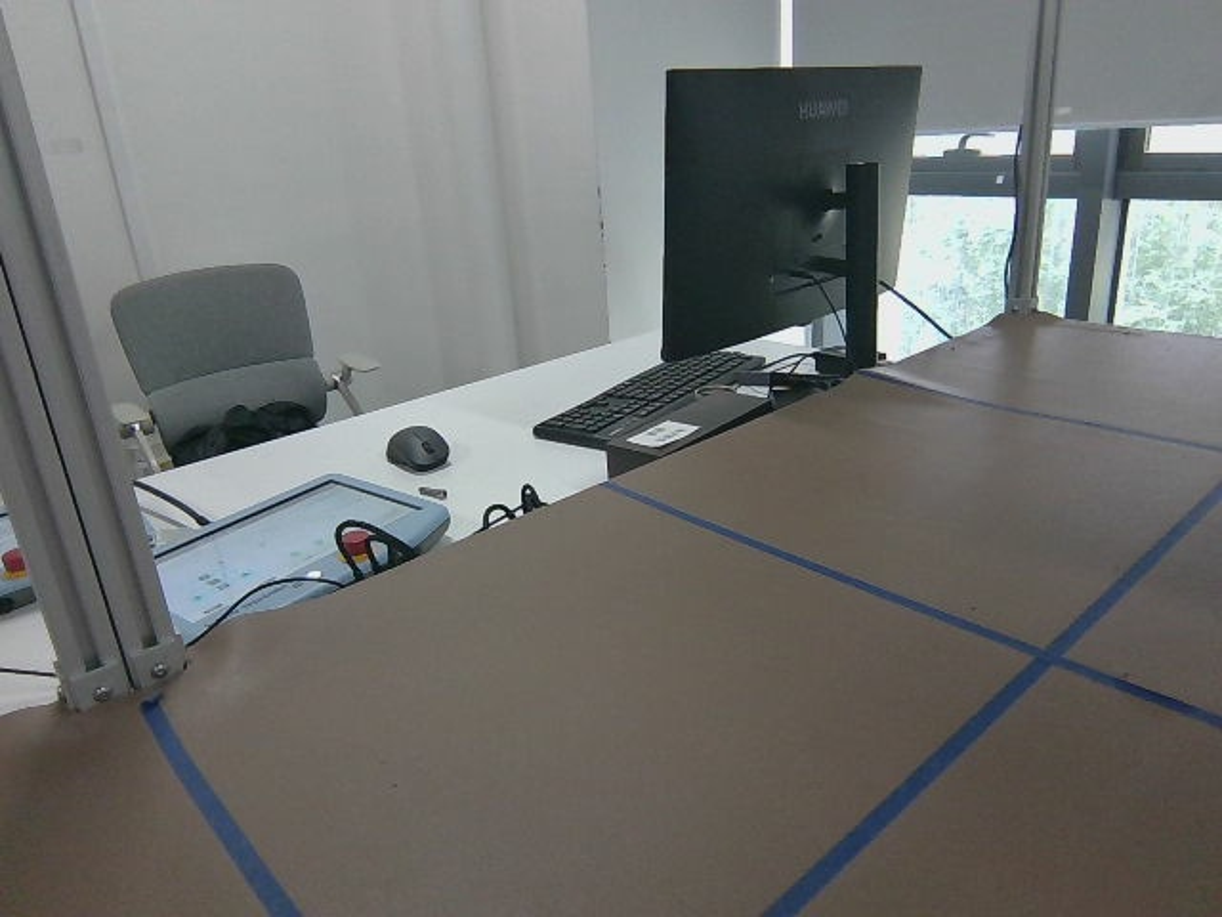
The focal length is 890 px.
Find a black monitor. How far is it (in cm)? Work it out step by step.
Pixel: (787, 157)
Opposite edges: (788, 326), (793, 70)
Size in pixels = sqrt((793 - 788)^2 + (326 - 70)^2) = 256 px
Real size: about 30.2 cm
Depth = focal length * real size / size in pixels = 890 * 30.2 / 256 = 105.0 cm
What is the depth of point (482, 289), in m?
2.67
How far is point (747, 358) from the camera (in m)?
1.46
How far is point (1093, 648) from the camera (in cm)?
51.8
